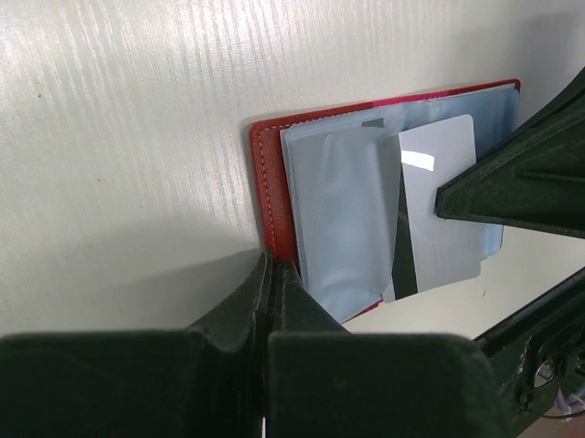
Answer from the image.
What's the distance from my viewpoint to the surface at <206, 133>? Looking through the camera, the surface at <206, 133> is about 12.5 centimetres away.
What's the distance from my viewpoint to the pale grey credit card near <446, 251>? Looking through the camera, the pale grey credit card near <446, 251> is about 19.0 centimetres away.
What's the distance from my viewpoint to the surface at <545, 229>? Looking through the camera, the surface at <545, 229> is about 15.7 centimetres away.
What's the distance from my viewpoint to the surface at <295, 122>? Looking through the camera, the surface at <295, 122> is about 13.7 centimetres away.
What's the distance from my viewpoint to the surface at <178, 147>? Looking through the camera, the surface at <178, 147> is about 12.2 centimetres away.
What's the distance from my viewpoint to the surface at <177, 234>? Looking through the camera, the surface at <177, 234> is about 13.0 centimetres away.
